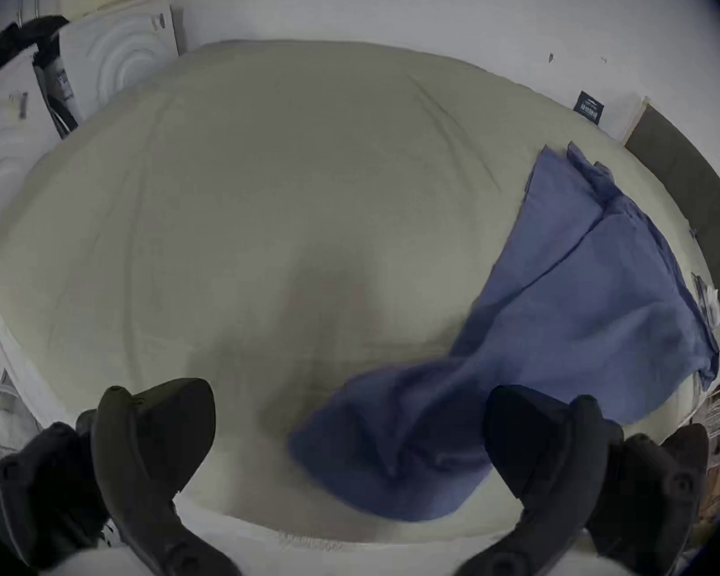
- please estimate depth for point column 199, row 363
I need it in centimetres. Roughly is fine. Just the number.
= 12
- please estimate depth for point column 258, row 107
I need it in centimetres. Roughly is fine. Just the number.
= 24
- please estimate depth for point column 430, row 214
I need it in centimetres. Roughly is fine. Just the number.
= 18
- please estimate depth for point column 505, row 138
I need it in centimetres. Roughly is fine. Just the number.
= 27
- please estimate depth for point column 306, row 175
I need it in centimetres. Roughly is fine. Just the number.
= 19
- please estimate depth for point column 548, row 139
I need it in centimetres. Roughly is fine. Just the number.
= 31
